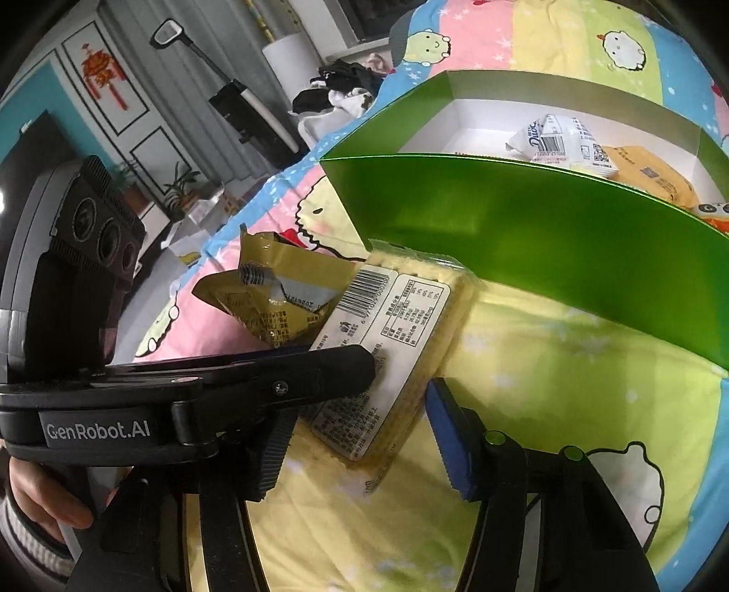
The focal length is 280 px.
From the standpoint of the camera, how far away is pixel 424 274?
0.128m

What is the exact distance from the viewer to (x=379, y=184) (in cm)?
11.9

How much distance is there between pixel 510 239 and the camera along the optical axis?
0.340ft

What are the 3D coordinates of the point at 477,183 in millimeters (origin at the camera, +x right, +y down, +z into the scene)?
(43, -47, 90)

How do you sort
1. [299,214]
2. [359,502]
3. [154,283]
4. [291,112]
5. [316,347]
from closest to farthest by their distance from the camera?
1. [359,502]
2. [316,347]
3. [299,214]
4. [291,112]
5. [154,283]

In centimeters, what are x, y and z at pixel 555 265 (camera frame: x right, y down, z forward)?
(8.2, -2.0, 9.8)

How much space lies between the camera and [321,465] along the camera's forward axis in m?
0.113

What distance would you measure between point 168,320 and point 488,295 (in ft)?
0.768

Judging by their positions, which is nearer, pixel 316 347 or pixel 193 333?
pixel 316 347

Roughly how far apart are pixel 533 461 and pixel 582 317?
0.082 metres

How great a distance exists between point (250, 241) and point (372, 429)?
9.9cm

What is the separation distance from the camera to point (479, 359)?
0.118 meters

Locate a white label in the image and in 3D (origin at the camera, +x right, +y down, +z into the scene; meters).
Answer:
(387, 364), at (0.010, 0.022, 0.114)

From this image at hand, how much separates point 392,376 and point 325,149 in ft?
0.916

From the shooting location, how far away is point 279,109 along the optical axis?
3.380 ft

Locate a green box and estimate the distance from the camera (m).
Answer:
(569, 255), 0.089 m

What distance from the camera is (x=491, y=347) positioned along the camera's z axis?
4.65 inches

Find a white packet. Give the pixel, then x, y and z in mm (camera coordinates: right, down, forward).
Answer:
[560, 141], at (128, -110, 122)

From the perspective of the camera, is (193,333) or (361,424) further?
(193,333)

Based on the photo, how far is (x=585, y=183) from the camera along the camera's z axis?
61mm

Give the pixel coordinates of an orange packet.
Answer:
[651,173]
